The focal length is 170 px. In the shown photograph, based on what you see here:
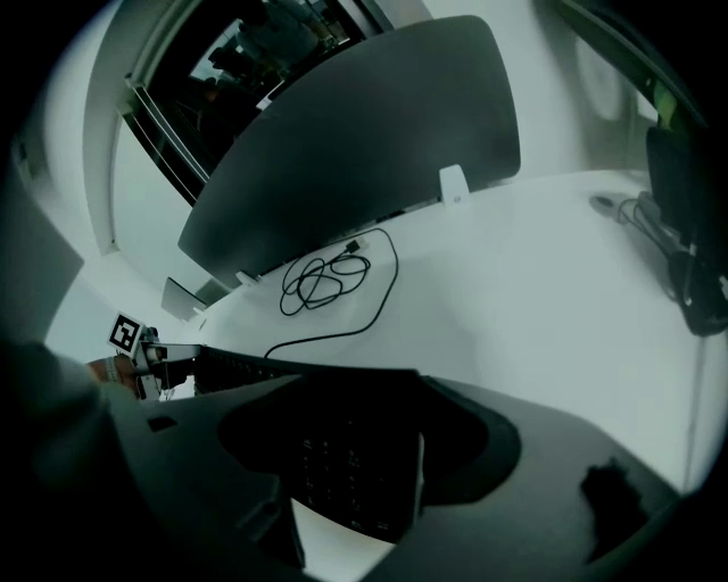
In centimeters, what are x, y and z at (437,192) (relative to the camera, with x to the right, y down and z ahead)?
(11.2, -15.6, 23.9)

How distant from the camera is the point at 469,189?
8.98 inches

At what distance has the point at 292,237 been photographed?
330mm

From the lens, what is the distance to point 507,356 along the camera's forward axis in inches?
4.08

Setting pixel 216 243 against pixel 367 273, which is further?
pixel 216 243

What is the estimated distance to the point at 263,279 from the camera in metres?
0.436

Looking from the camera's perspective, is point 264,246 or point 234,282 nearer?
point 264,246

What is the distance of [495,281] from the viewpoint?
0.143 metres

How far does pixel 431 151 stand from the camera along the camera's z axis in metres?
0.190

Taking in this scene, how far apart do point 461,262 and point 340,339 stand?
0.162 m

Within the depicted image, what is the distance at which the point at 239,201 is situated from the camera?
0.860 ft

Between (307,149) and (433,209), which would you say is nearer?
(307,149)

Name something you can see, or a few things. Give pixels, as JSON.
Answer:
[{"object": "number block", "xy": [352, 466]}]

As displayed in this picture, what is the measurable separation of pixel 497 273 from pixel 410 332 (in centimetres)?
10.6

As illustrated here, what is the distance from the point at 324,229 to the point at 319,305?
15.6 centimetres

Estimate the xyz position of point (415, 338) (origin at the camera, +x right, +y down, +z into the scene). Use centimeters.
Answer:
(4.5, 4.4, 15.1)

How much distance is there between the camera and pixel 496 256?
0.157 meters

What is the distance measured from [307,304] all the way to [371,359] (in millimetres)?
149
